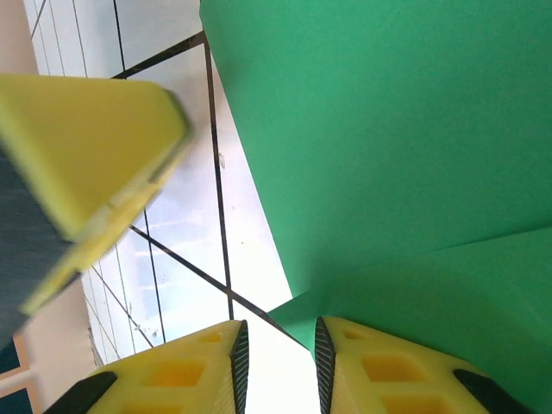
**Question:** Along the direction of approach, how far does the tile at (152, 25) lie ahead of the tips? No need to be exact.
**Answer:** 0.11 m

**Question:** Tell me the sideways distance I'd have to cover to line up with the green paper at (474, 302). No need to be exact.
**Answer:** right: 0.04 m

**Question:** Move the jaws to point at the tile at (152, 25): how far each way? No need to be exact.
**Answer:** left: 0.06 m, up: 0.08 m

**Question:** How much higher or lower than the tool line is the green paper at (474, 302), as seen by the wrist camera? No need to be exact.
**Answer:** up: 0.03 m

